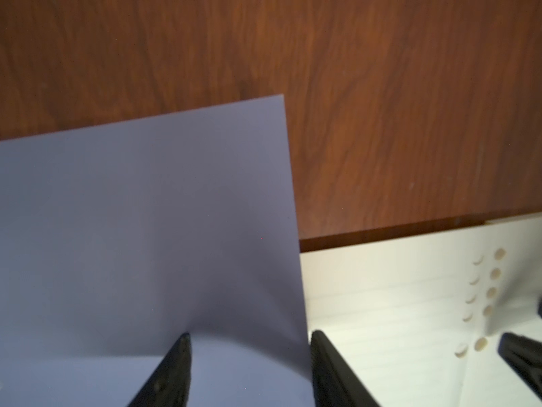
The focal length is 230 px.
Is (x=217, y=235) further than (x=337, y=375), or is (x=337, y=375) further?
(x=217, y=235)

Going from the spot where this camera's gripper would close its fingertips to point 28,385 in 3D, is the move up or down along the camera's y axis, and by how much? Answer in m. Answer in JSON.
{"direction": "down", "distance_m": 0.024}

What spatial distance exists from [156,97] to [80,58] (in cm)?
2.4

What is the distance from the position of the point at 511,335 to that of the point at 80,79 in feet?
0.673

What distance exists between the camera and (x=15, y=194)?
0.240ft

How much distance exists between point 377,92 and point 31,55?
0.376 feet

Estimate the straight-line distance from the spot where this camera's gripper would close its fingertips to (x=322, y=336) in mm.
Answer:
28

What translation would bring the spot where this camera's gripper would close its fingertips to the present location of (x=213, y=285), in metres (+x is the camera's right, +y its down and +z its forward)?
(-0.019, -0.018, 0.005)

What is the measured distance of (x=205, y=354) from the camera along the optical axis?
106 mm

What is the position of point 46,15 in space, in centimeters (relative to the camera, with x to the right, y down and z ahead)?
(-6.8, -5.3, 6.4)

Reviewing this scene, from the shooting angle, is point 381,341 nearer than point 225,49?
No

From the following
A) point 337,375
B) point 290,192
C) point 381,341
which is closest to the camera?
point 337,375

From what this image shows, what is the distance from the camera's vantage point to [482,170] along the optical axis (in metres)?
0.103

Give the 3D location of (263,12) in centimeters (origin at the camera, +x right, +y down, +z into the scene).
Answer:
(-0.3, -5.7, 7.5)

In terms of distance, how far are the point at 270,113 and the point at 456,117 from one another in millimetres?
73

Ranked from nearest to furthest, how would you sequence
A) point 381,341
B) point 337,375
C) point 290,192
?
point 337,375, point 290,192, point 381,341

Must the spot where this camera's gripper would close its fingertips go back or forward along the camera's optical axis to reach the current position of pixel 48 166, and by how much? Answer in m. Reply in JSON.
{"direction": "back", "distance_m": 0.021}

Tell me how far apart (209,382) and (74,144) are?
115 mm

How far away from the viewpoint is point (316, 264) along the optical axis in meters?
0.100

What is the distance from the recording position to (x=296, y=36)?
78mm

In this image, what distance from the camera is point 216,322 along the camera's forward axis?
0.103 meters

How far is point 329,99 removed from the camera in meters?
0.085

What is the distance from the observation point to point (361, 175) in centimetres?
9.4

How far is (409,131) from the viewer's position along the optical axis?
0.093 m

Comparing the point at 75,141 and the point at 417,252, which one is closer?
the point at 75,141

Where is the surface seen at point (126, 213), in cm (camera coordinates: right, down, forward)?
(-5.6, 0.4, 8.3)

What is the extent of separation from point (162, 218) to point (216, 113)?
4.3 centimetres
